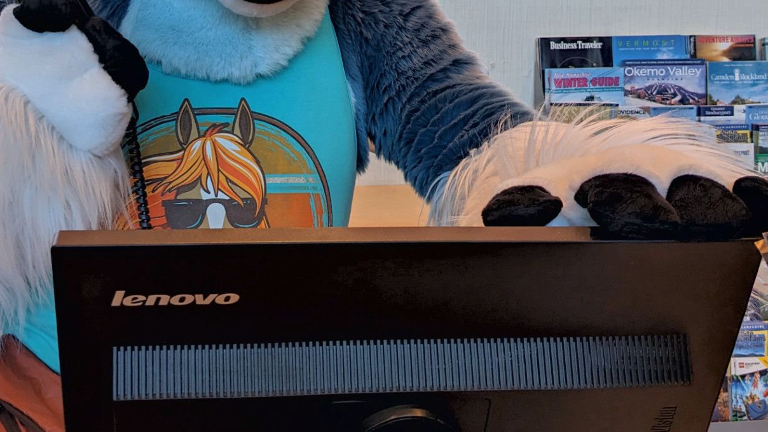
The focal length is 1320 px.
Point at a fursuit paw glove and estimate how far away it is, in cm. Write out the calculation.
Pixel: (68, 69)
Edges: (7, 6), (124, 131)
Size in pixels = sqrt((124 - 7)^2 + (131 - 6)^2) = 171 px
Real size: about 13.5 cm
Depth = focal length * real size / size in pixels = 1320 * 13.5 / 171 = 104.2 cm
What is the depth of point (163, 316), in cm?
76.7
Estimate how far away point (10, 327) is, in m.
1.14
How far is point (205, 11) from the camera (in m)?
1.19
